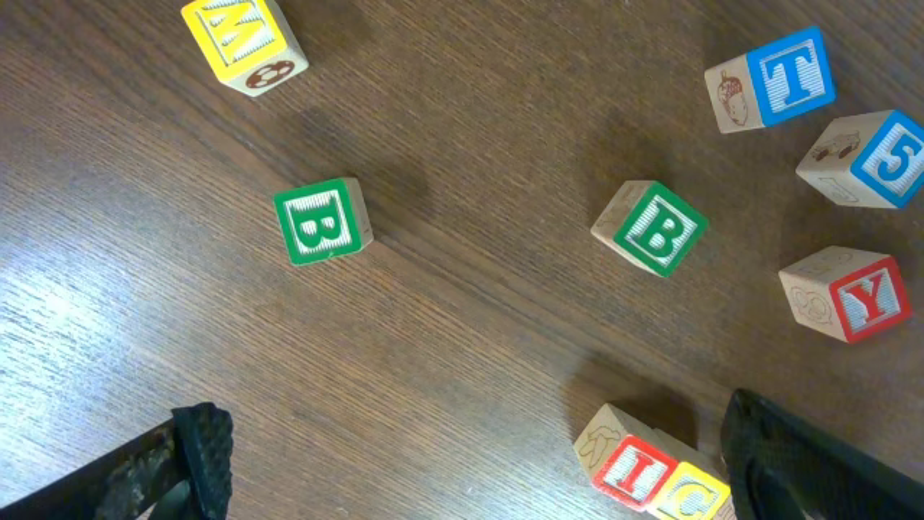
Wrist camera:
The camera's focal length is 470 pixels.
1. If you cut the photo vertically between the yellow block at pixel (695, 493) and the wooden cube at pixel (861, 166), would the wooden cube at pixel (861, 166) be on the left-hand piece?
No
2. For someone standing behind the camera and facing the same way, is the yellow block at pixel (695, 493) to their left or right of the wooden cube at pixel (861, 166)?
Left
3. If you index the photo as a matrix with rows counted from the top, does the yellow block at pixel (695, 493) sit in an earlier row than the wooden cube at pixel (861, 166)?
No
